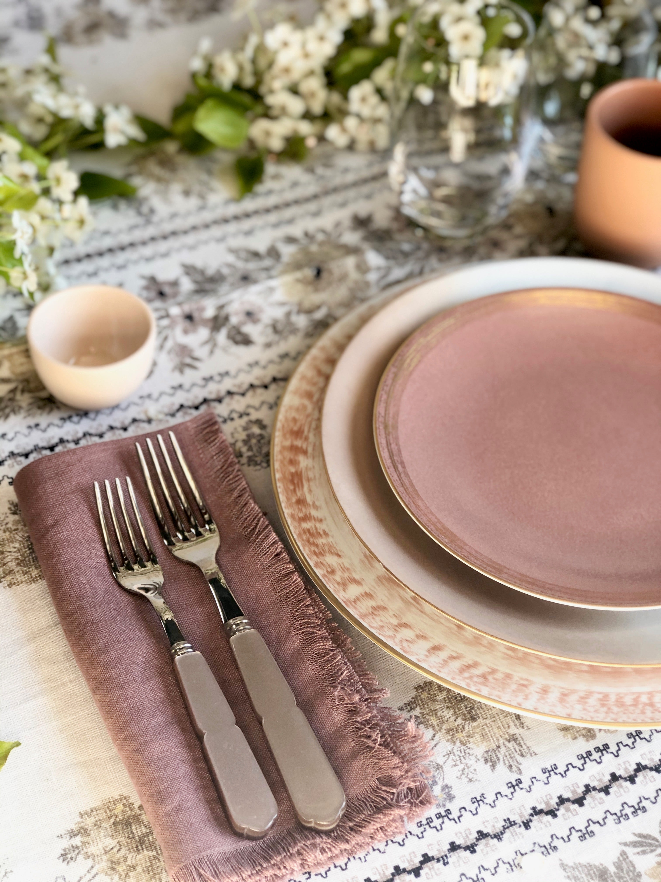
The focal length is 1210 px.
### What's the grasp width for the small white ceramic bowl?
Something like 60 mm.

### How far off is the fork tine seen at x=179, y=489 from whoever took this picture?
Approximately 535 mm.

